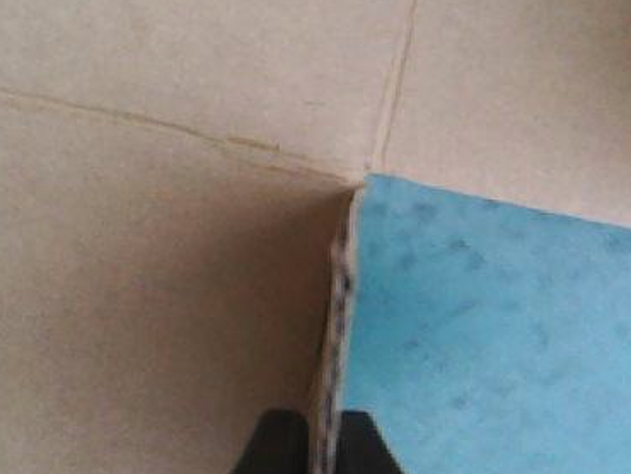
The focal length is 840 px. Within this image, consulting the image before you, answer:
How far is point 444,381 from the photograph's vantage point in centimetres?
16.2

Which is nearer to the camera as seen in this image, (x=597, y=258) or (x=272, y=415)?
(x=272, y=415)

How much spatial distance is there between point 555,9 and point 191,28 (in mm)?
65

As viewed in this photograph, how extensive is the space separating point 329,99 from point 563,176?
0.152 feet

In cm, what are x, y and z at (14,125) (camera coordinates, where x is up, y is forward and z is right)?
(1.9, 14.7, -5.2)

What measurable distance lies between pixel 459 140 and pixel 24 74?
3.07 inches

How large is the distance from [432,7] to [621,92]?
3.9cm

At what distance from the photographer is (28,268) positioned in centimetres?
15.1

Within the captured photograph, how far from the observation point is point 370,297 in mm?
158

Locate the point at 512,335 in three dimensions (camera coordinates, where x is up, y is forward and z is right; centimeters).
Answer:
(-1.9, 16.2, 3.8)

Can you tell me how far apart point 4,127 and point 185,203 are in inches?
1.32

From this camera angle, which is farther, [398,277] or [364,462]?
[398,277]

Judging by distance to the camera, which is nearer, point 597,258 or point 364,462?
point 364,462

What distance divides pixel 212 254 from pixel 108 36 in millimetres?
42

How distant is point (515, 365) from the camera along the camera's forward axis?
0.164 meters

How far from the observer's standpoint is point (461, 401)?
164 millimetres

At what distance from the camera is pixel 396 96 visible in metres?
0.153

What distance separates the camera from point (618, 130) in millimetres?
159

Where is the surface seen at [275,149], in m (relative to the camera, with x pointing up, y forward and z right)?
(0.016, 0.153, -0.007)

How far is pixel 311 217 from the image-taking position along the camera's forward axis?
0.155m

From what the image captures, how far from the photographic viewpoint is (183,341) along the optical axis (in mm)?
157
